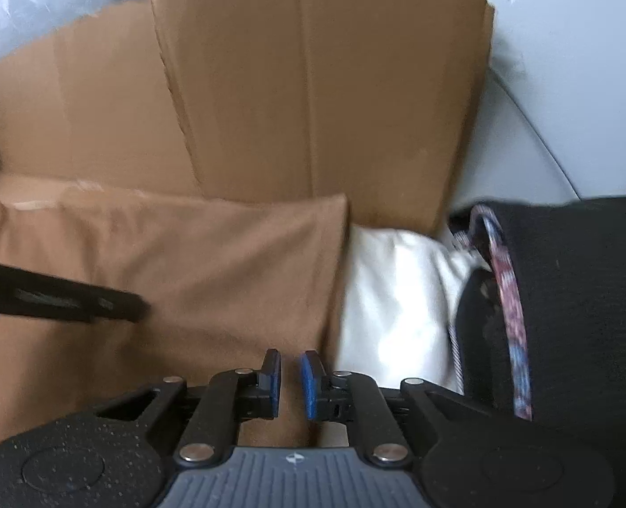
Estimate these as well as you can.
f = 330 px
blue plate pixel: Not visible.
